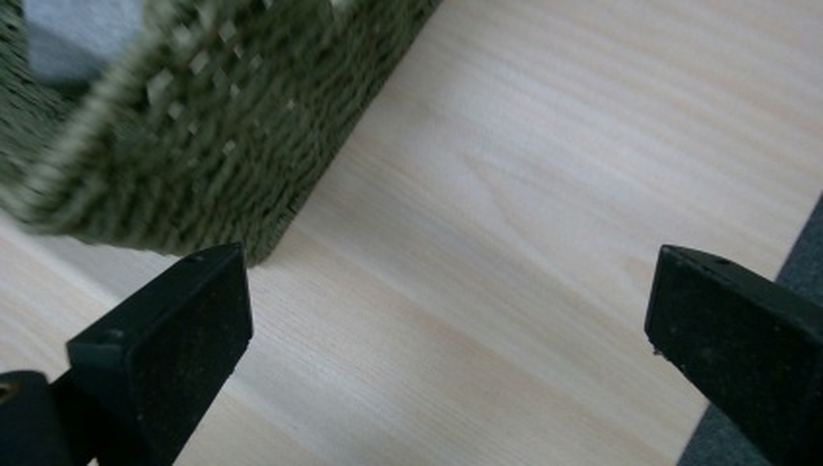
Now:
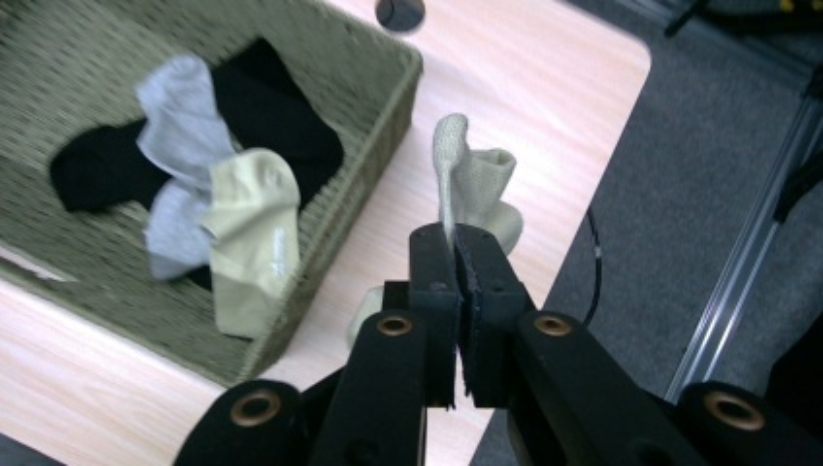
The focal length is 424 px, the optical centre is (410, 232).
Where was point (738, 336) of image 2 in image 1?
out of view
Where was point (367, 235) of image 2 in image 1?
[447, 47]
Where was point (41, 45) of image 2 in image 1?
out of view
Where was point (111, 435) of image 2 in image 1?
out of view
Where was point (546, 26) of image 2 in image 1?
out of view
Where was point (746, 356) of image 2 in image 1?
out of view
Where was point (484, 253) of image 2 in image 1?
on the gripper
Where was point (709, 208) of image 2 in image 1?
out of view
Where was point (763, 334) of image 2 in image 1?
out of view
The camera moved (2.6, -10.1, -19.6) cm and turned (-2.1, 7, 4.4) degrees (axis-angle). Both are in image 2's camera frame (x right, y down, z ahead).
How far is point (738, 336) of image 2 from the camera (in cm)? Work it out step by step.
Same point in image 1: out of view, so can't triangulate
Estimated depth: about 105.0 cm
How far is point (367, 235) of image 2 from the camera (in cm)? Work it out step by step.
Same point in image 1: (447, 47)
Lens distortion: small
Corrected for the turn = (447, 47) rotated by (2.1, -7, -4.4) degrees = (380, 28)
Disparity in y = 28 - 235 = -207 px
Pixels from centre = 28 - 232 = -204 px
Depth = (focal length * move down - pixels from centre * move ahead) / disparity = (424 * (-10.1) - (-204) * (-19.6)) / (-207) = (-4282.4 - 3998.4) / (-207) = -8280.8 / (-207) = 40.0 cm
